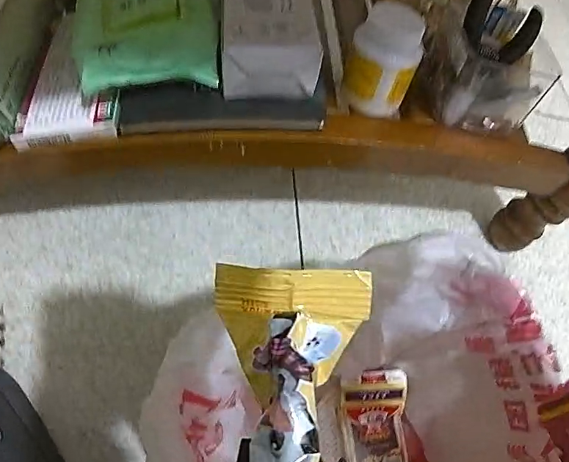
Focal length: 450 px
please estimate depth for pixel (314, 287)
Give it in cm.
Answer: About 10.9 centimeters
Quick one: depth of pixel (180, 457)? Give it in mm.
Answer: About 198 millimeters
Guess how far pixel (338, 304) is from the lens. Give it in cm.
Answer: About 10.8 centimeters
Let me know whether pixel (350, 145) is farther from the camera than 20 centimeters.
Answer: Yes
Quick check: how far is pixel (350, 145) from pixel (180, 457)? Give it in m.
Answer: About 0.247 meters
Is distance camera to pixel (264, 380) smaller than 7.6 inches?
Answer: Yes
